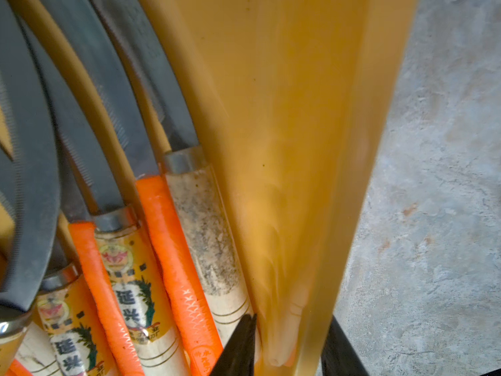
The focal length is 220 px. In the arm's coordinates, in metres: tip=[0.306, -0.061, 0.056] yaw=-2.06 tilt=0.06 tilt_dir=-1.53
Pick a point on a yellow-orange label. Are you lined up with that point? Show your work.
Yellow-orange label: at (67, 310)
Where the gripper would land: (280, 248)
Gap right in the image: about -0.112 m
Gap up in the image: about -0.012 m
Image right, in the arm's axes = (cos(yaw), sin(yaw)) = (cos(-2.06), sin(-2.06)) = (-0.470, -0.883)
Image up, in the arm's axes = (-sin(yaw), cos(yaw)) = (0.883, -0.470)
Move = gap right * image right + gap up * image up = -0.112 * (-0.470, -0.883) + (-0.012) * (0.883, -0.470) = (0.042, 0.105) m
Target = tip + move = (0.306, -0.061) + (0.042, 0.105) = (0.348, 0.044) m
Distance to move = sqrt(0.042^2 + 0.105^2) = 0.113 m
Lined up (within 0.02 m)? 0.113 >= 0.02, so no
